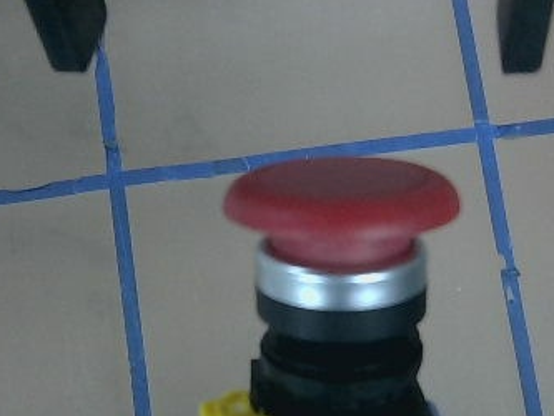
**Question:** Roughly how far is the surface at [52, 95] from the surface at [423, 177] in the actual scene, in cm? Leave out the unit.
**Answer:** 41.1

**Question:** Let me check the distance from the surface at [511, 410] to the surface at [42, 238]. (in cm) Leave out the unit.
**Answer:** 31.0

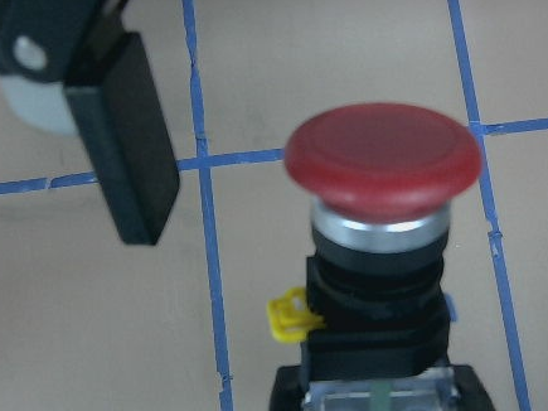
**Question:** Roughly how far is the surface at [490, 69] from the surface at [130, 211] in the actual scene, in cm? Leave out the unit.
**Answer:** 45.4

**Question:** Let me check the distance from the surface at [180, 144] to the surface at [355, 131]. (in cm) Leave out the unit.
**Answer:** 43.9

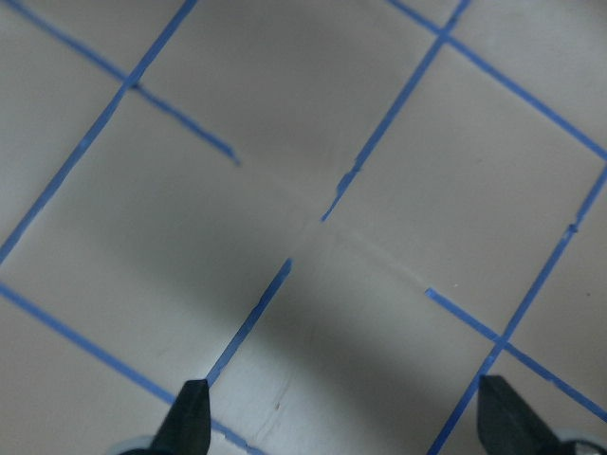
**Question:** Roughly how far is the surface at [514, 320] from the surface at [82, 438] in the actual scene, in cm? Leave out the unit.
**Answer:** 46.0

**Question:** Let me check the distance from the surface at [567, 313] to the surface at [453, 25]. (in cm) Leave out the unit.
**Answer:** 34.7

